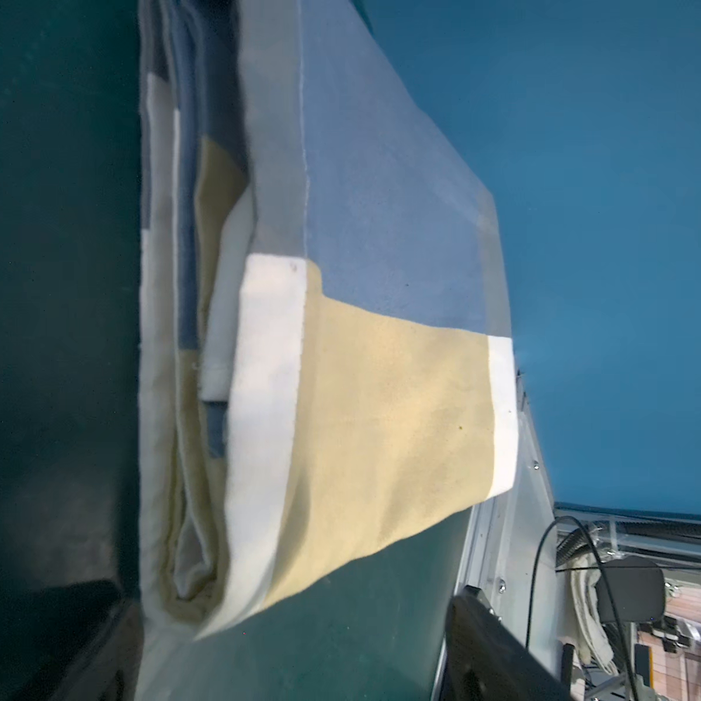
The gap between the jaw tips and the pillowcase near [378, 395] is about 0.071 meters.
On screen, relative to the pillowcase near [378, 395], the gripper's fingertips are lower.
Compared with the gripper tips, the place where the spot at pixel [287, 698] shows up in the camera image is lower.
